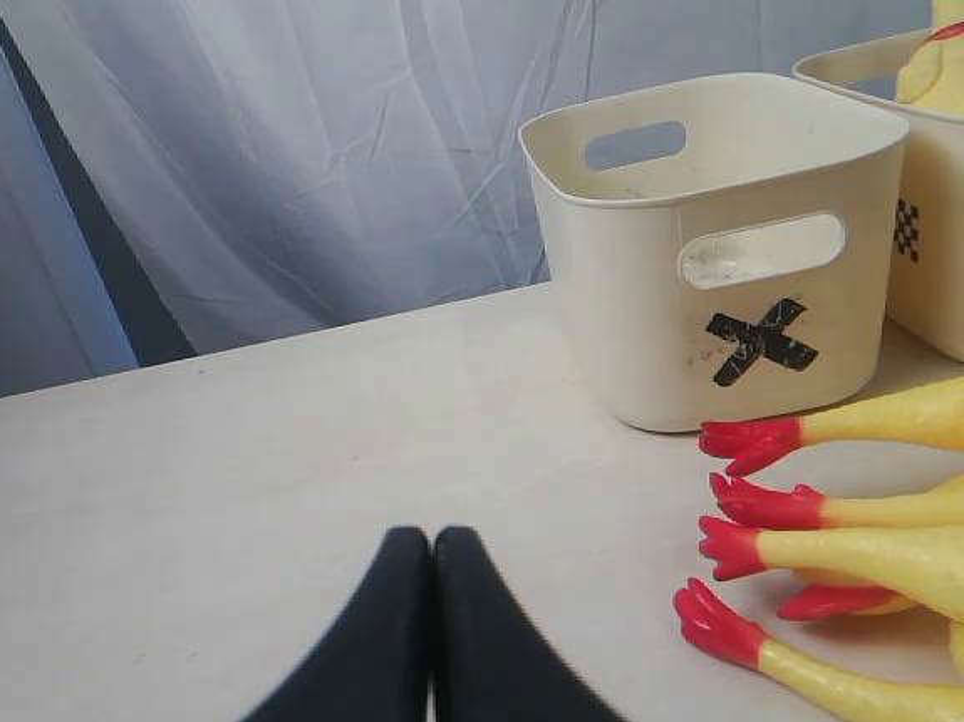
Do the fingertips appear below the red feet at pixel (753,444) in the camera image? yes
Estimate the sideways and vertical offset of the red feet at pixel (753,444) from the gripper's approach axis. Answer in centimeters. right by 12.9; down by 7.4
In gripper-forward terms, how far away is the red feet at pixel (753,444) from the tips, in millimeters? 197
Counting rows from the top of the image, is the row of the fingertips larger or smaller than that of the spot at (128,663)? smaller
